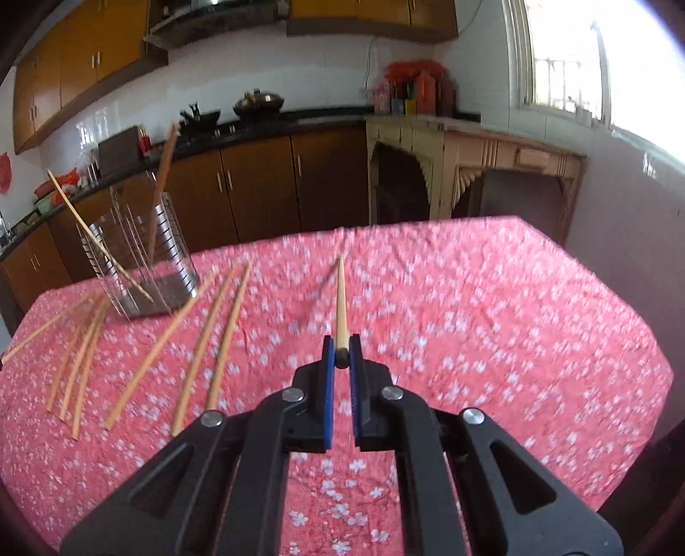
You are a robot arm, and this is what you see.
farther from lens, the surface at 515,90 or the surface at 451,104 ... the surface at 451,104
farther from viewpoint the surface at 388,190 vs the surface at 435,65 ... the surface at 435,65
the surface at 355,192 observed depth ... 139.4 centimeters
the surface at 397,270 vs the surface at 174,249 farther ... the surface at 397,270
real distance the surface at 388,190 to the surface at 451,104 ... 94.8 centimeters
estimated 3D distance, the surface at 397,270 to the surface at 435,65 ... 185.4 centimeters
